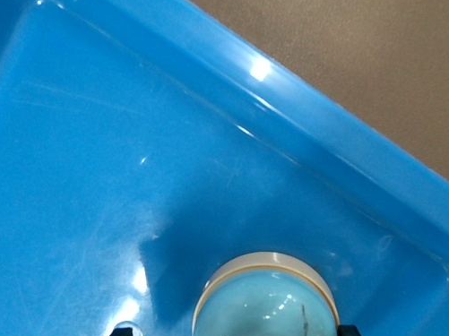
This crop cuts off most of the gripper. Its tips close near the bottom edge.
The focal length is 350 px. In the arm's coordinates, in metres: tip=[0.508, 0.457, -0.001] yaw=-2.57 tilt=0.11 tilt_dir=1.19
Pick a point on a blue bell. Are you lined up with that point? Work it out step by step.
Blue bell: at (264, 329)
Going straight down, the gripper lands at: (235, 332)
Error right in the picture ≈ 0.016 m
Error up in the picture ≈ 0.022 m
Picture right, in the arm's axes = (cos(yaw), sin(yaw)) = (cos(-2.57), sin(-2.57)) = (-0.841, -0.541)
Picture up, in the arm's axes = (-sin(yaw), cos(yaw)) = (0.541, -0.841)
Move = error right × picture right + error up × picture up = 0.016 × (-0.841, -0.541) + 0.022 × (0.541, -0.841) = (-0.002, -0.027) m
Target = tip + move = (0.508, 0.457) + (-0.002, -0.027) = (0.506, 0.430) m
Length of the move = √((-0.002)² + (-0.027)²) = 0.027 m
Lined up (within 0.02 m)? 0.027 ≥ 0.02, so no
